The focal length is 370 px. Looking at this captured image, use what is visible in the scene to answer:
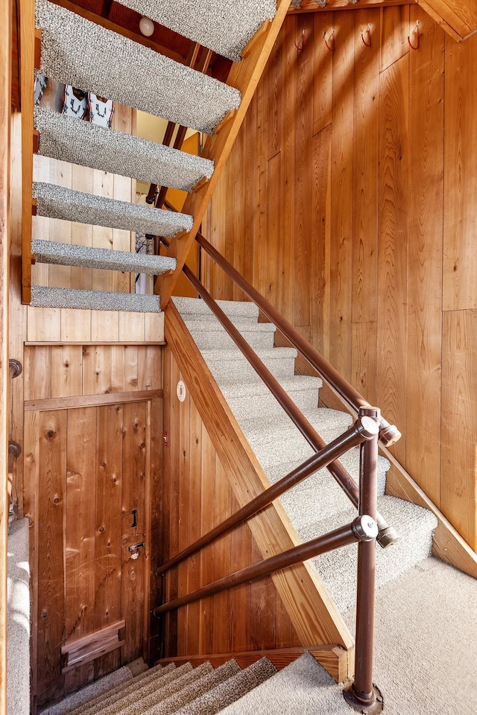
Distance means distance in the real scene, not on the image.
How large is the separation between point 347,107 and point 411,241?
44.7 inches

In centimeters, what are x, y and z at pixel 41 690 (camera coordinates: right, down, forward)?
(-128, 217, 241)

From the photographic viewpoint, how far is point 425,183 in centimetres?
201

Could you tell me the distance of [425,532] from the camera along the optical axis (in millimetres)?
1840

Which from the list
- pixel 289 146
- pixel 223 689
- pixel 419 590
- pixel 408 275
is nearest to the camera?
pixel 223 689

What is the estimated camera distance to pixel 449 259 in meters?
1.89

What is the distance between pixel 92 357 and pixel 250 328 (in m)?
1.20

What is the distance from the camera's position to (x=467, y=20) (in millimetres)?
1716

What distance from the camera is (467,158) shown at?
1.81 meters

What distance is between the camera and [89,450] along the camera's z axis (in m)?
2.54

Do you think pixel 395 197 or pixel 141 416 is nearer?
pixel 395 197

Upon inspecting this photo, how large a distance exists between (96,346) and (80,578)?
1.59 m

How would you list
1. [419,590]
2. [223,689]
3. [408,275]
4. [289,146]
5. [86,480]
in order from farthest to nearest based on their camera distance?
[289,146], [86,480], [408,275], [419,590], [223,689]

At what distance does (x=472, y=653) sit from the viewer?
4.31 feet

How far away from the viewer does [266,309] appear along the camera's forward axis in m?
1.68

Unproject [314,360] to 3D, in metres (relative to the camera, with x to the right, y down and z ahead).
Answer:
(0.27, 0.01, 1.32)

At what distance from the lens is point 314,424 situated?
84.5 inches

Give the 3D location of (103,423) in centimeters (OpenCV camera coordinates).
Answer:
(-94, 46, 257)

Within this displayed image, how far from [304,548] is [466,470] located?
109 centimetres

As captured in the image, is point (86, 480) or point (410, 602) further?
point (86, 480)

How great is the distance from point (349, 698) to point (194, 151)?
5768 millimetres

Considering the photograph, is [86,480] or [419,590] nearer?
[419,590]

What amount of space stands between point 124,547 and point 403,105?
3.42m
